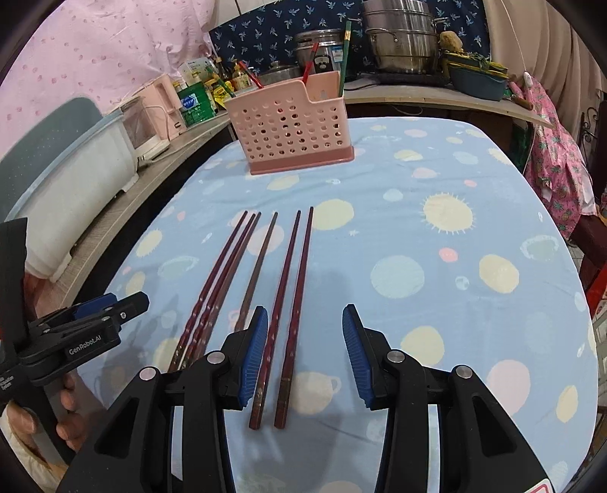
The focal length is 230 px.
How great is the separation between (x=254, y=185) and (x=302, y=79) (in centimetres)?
19.7

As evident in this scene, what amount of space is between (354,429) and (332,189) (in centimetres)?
27.3

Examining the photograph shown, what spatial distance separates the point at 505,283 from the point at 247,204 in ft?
1.103

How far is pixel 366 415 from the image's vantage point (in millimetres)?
130

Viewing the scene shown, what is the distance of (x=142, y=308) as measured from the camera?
0.545 ft

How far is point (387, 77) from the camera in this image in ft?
2.013

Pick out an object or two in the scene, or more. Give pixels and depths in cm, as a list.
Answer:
- pink kettle (159, 99): 54.5 cm
- pink perforated holder (292, 129): 32.1 cm

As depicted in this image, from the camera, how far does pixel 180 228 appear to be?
0.345 m

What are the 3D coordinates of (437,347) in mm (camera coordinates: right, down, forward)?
(99, 69, 146)

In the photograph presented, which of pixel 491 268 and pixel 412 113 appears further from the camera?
pixel 412 113

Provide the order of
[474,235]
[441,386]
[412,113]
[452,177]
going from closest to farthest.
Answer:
[441,386]
[474,235]
[452,177]
[412,113]

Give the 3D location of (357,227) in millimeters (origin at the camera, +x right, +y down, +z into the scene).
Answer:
(56, -30, 249)

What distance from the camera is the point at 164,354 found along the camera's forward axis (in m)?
0.198

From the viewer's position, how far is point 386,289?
19.2 cm

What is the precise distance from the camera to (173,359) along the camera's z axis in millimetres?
191

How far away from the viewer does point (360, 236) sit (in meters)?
0.239

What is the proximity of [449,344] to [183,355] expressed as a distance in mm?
236

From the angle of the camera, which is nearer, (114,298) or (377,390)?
(377,390)
